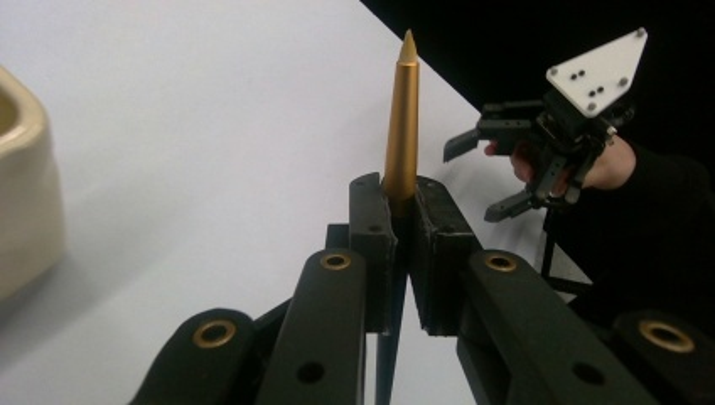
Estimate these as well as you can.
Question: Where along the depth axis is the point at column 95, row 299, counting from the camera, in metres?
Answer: 0.197

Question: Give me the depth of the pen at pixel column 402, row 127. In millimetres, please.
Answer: 94

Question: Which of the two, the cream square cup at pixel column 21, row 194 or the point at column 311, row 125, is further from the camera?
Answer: point at column 311, row 125

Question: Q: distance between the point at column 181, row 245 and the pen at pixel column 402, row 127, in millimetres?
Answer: 193

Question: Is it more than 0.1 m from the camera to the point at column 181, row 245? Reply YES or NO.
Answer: YES

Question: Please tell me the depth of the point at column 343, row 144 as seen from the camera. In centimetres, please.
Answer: 36.0

